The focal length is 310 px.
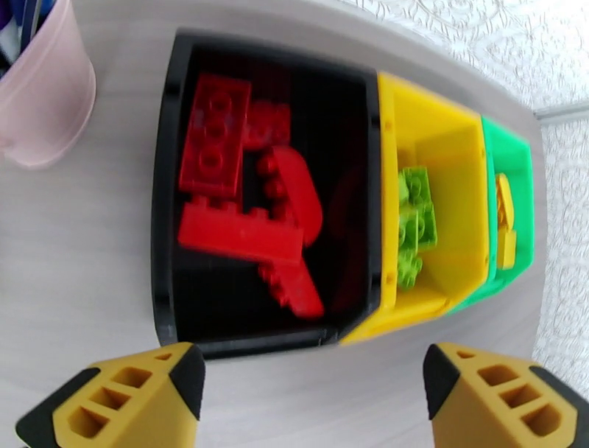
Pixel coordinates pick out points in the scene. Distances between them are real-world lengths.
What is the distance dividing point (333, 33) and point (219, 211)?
21.4 centimetres

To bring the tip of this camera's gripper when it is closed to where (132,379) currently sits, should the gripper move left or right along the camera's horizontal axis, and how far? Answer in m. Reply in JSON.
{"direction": "left", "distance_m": 0.052}

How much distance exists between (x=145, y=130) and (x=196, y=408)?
0.566ft

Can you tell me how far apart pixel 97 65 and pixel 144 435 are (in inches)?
8.86

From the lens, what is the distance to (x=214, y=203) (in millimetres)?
162

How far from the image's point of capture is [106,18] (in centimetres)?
16.1

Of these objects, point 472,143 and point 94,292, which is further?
point 472,143

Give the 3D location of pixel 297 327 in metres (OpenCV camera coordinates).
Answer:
(-0.004, 0.067, 0.184)

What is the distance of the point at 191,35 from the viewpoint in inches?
4.77

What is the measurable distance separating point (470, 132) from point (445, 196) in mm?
62

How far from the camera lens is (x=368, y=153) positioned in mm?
166

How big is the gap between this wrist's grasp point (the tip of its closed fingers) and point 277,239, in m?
0.089

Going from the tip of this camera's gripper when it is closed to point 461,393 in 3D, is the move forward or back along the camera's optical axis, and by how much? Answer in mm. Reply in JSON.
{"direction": "back", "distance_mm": 26}

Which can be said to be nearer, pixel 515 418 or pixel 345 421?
pixel 515 418

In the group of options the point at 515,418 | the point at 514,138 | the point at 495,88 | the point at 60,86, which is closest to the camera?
the point at 515,418

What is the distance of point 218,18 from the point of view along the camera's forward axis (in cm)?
20.5

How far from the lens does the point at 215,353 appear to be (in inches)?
6.28

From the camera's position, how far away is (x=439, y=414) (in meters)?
0.074

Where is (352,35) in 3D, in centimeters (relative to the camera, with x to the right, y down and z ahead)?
(4.9, -18.3, 26.8)

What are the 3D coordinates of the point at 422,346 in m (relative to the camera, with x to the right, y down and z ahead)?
(0.131, 0.140, 0.299)

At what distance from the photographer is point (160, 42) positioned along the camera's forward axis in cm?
18.4

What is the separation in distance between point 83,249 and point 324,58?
7.42 inches

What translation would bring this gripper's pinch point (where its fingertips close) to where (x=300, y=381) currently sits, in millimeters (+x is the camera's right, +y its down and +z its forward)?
(-5, 86, 140)

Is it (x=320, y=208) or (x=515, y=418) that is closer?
(x=515, y=418)

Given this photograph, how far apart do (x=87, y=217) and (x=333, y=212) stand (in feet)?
0.535

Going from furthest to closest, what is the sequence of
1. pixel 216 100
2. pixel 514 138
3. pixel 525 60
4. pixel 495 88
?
pixel 495 88, pixel 525 60, pixel 514 138, pixel 216 100

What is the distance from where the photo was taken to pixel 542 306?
519mm
